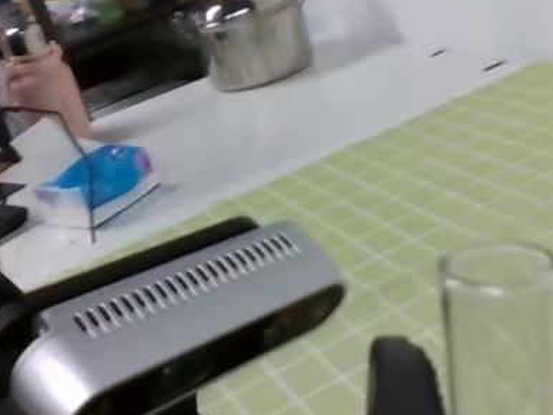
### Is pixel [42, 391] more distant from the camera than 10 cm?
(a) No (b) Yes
b

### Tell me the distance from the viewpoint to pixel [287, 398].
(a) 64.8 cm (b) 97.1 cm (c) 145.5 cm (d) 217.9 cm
a

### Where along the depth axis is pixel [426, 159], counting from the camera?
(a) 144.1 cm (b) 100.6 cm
b

